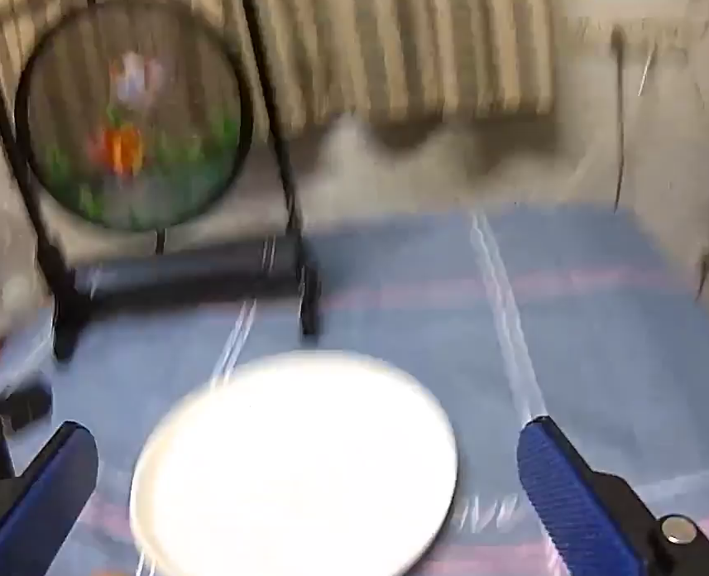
What's the distance to the spot at (81, 342) from the camera position? A rough figure will do.

About 597 mm.

From the camera's point of view, is the spot at (280, 61) or the spot at (314, 178) farther away?

The spot at (314, 178).

How far does the spot at (314, 178) sit from the spot at (280, 61)? A rough figure will do.

About 302 mm.

The spot at (294, 260) vs the spot at (502, 505): is the first one nearer the camera? Write 1 for yes and 0 for no.

0

What's the camera's distance to the spot at (657, 76)? A rough figure will do.

About 1041 mm.

How far from the spot at (81, 342) is the spot at (294, 260)? A rough figure will do.

About 303 mm.

